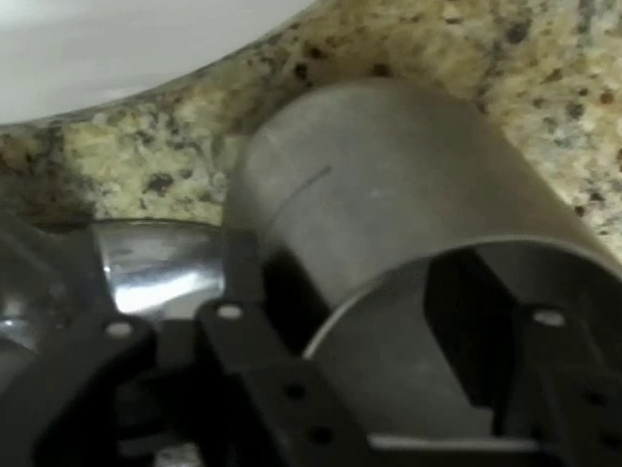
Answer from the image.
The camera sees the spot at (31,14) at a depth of 32.9 centimetres.
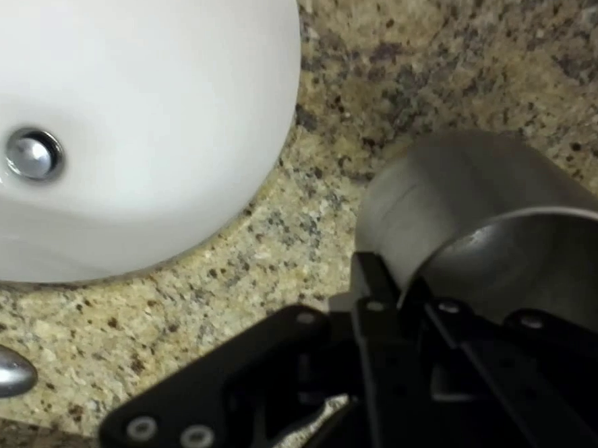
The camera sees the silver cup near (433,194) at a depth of 15.9 centimetres.
